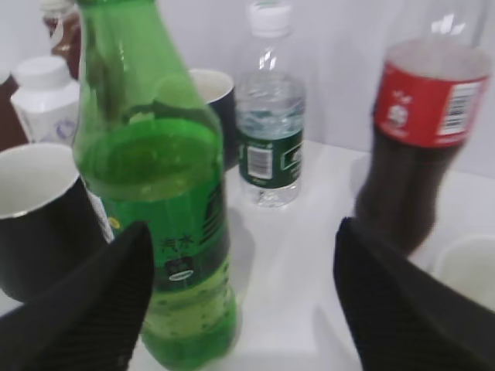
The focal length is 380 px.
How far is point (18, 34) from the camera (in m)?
0.510
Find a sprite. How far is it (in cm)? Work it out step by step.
Location: (155, 194)
Edge pixels: (88, 189), (223, 177)
Size in pixels = sqrt((223 - 88)^2 + (189 - 177)^2) = 136 px
Actual size ≈ 5.2 cm
Distance from the camera = focal length * actual size / size in pixels = 380 * 5.2 / 136 = 14.5 cm
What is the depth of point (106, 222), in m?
0.154
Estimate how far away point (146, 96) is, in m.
0.132
